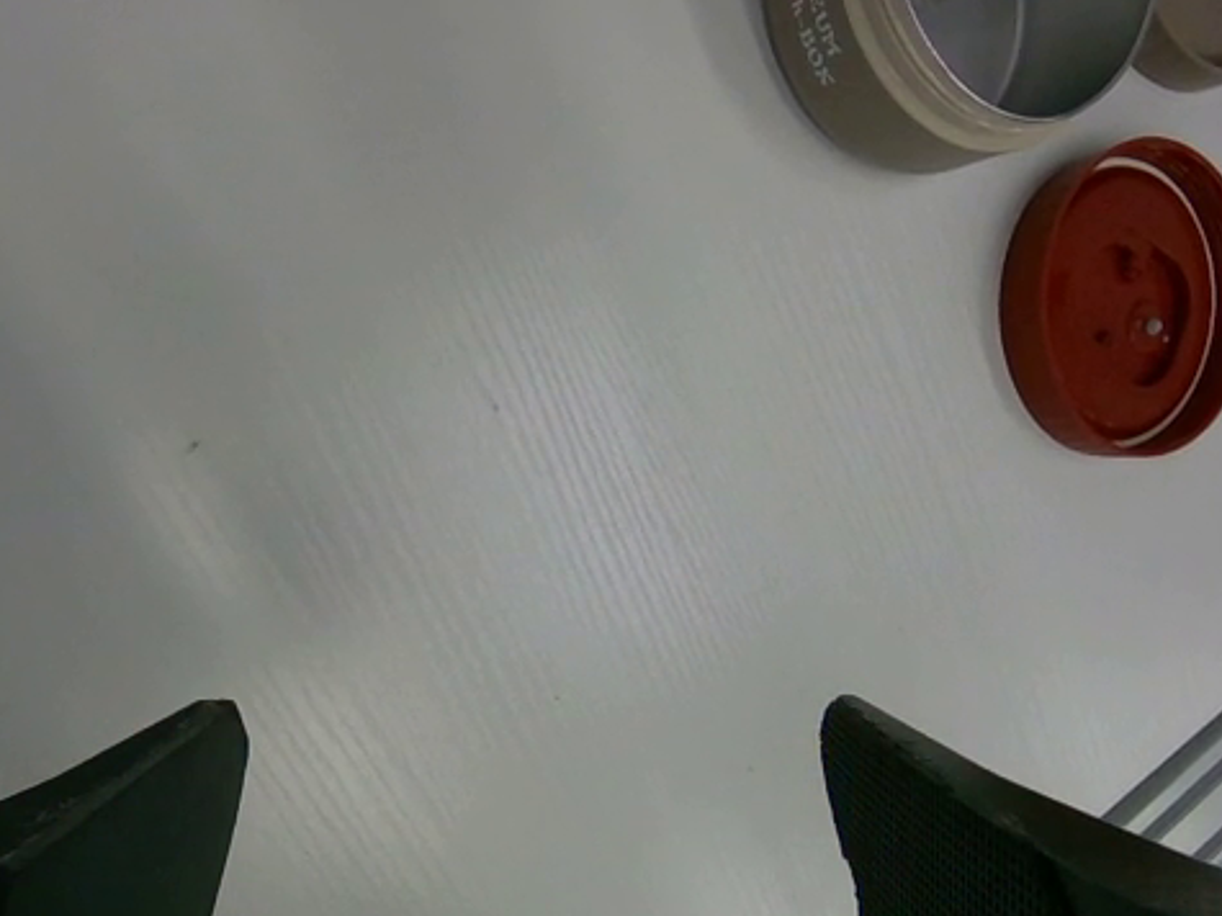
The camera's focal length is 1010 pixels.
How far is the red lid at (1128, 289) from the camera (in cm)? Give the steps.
Physical size ≈ 11.6 cm
Edge pixels: (1128, 142), (1128, 454)
Apparent size = 454 − 142 = 312 px
Distance = focal length × physical size / apparent size = 1010 × 11.6 / 312 = 37.6 cm
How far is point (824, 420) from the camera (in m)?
0.342
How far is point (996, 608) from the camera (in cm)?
38.2
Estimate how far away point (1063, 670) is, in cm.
40.0
